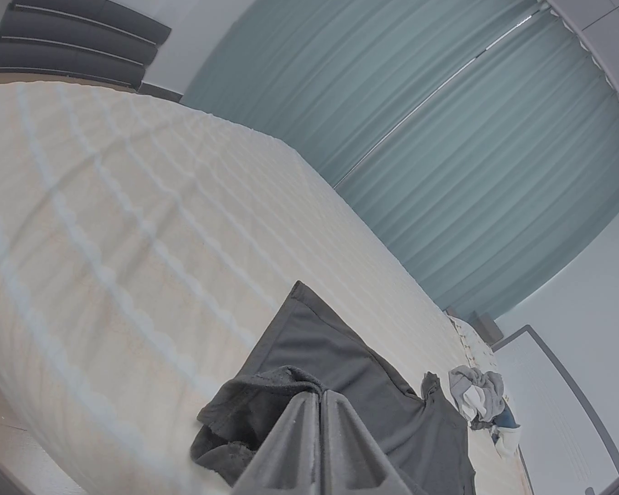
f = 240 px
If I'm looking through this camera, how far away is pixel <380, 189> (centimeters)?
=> I'd say 160.6 cm.
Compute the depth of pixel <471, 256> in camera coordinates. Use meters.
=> The depth is 1.541 m.
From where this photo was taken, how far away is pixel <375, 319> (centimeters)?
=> Roughly 53.7 cm.
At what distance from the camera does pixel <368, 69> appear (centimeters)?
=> Roughly 143.1 cm from the viewpoint.
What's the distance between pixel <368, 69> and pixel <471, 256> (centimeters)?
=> ~152.8 cm
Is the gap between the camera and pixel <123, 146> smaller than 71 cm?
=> yes
